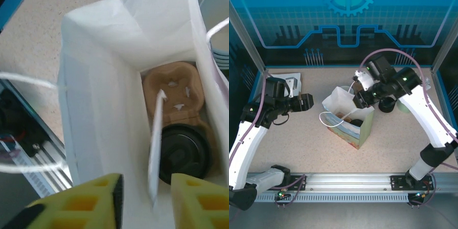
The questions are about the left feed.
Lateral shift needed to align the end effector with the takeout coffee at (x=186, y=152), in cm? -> Something like 5.6 cm right.
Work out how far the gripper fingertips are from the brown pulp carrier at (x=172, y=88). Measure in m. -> That's about 0.333 m.
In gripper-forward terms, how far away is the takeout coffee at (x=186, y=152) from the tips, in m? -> I'd say 0.149 m.
